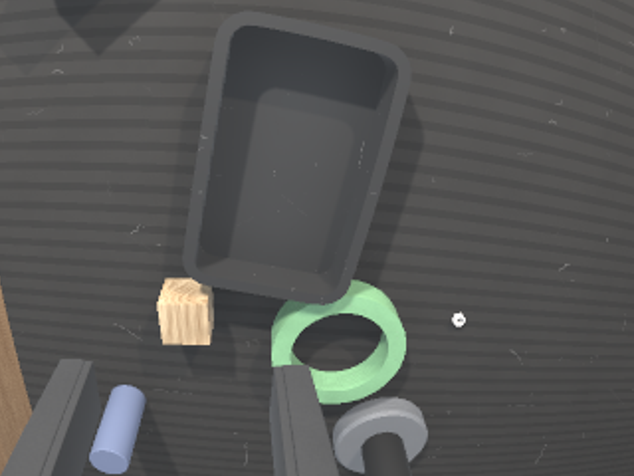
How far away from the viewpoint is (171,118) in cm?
29.4

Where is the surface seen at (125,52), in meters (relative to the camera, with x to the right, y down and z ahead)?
(-0.115, -0.120, 0.272)

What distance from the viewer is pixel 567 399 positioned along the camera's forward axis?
451 millimetres

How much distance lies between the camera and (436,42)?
0.293m

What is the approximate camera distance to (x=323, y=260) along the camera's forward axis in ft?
1.140

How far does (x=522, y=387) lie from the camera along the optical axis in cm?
43.3

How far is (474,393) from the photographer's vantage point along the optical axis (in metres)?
0.428

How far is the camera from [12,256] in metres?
0.319

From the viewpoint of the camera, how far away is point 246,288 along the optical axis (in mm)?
316
